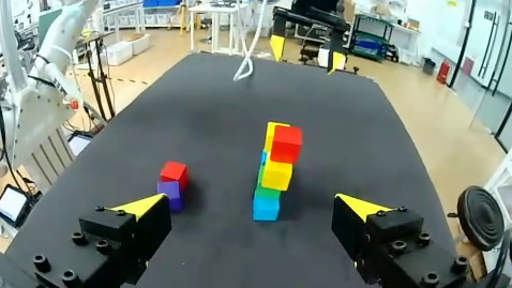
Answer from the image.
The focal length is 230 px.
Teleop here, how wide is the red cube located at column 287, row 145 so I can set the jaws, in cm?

Best guess: 3.2 cm.

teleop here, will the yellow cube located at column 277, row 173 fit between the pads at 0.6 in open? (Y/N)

N

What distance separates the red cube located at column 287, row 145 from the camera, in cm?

Depth: 23.6 cm.

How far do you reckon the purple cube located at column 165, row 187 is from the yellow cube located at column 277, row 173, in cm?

I'd say 15.0 cm.

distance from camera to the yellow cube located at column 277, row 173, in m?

Close to 0.243 m.

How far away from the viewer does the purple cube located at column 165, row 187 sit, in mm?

I'd say 271 mm.

